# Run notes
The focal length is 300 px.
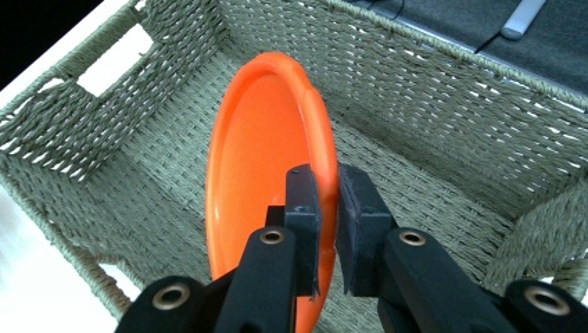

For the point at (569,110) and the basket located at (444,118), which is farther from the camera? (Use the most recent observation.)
basket located at (444,118)
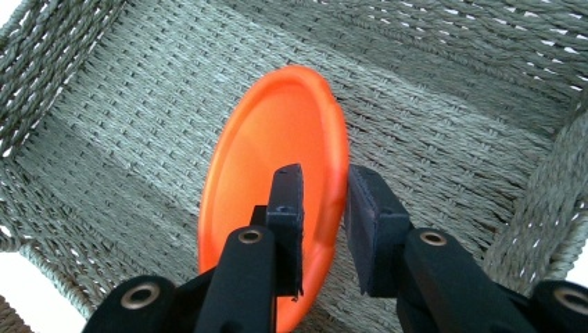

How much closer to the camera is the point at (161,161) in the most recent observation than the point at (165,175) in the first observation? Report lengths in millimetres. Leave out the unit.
78
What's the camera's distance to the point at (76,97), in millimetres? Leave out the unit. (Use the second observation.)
282
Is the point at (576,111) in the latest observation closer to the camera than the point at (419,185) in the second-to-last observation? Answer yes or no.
yes
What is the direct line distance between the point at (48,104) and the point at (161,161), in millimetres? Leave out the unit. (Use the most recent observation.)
134
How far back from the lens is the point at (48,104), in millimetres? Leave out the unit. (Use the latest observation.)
277
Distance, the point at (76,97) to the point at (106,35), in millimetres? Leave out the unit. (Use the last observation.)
67
